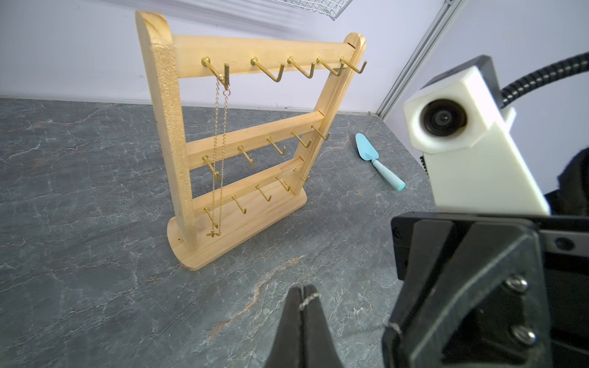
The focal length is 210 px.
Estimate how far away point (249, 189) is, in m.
0.318
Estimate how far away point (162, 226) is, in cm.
32.5
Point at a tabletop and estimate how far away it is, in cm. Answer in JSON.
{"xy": [79, 190], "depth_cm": 31.8}
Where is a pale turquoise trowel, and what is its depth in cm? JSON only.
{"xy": [379, 166], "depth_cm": 57.5}
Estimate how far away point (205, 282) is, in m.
0.297
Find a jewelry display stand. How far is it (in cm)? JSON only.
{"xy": [255, 44], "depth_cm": 16.8}
